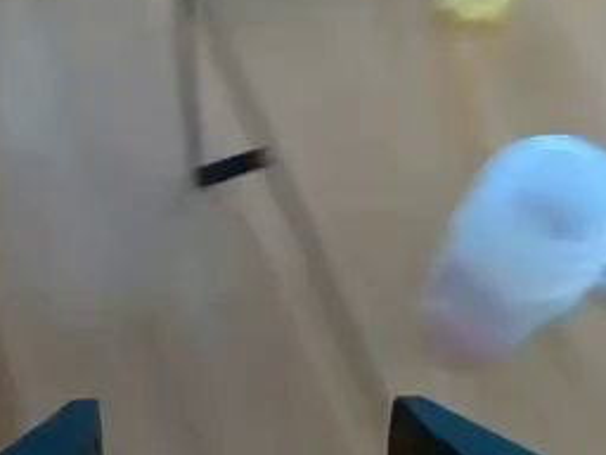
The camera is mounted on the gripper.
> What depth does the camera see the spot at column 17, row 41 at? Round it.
approximately 43 centimeters
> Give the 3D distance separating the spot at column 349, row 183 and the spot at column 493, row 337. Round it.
approximately 6 centimeters
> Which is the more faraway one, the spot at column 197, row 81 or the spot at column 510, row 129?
the spot at column 197, row 81
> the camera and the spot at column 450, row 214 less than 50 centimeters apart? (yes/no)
yes
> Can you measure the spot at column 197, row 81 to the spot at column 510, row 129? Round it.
approximately 22 centimeters
